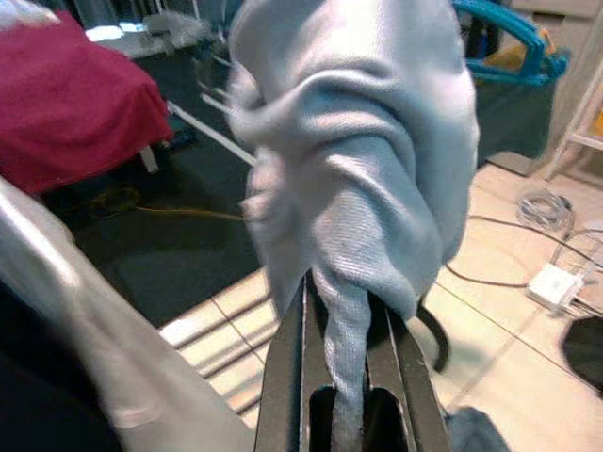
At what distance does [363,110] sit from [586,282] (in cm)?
136.5

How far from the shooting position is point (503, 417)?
0.867 metres

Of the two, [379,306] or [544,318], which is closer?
[379,306]

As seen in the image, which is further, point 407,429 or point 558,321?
point 558,321

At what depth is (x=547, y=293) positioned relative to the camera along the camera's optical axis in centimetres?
110.5

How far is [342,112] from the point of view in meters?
0.090

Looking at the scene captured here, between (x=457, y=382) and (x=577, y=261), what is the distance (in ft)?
2.085

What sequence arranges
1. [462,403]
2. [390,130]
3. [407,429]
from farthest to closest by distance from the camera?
[462,403]
[390,130]
[407,429]

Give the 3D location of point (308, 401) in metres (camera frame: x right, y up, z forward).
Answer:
(0.001, -0.030, 0.064)

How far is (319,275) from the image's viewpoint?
3.16 inches

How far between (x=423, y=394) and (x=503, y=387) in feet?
3.416

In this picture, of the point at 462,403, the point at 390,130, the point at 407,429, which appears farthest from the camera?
the point at 462,403

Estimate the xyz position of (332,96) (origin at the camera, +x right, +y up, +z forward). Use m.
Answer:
(0.008, 0.032, 0.092)

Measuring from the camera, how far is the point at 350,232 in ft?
0.257

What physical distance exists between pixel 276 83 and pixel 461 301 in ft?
3.766

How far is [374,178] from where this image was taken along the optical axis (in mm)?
82

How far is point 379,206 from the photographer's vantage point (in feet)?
0.262

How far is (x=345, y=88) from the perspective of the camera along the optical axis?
9.1cm

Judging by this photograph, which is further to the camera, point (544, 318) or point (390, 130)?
point (544, 318)

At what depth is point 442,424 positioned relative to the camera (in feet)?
0.213

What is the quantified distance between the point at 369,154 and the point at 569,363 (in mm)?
1166

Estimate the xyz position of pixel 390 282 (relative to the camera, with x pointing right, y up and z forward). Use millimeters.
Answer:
(18, -11, 77)

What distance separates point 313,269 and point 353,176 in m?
0.023
